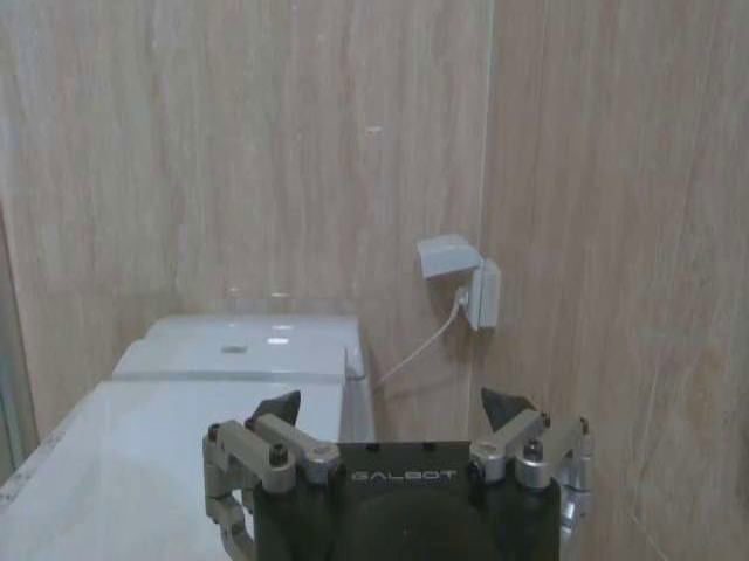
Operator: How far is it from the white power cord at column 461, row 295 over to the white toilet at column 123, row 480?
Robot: Approximately 60.5 centimetres
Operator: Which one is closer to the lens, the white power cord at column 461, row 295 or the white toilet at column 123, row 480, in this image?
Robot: The white toilet
